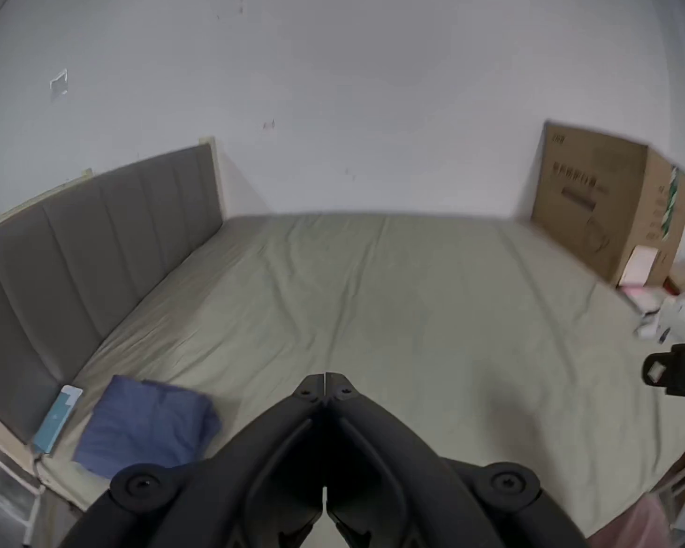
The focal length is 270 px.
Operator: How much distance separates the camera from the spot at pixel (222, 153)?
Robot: approximately 100 centimeters
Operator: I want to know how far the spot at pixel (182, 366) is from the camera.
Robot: approximately 41 centimeters
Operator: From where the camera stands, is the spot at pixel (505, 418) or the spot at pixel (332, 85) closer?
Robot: the spot at pixel (505, 418)
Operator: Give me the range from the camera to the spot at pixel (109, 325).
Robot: approximately 46 centimeters
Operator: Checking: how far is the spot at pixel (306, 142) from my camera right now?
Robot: approximately 99 centimeters
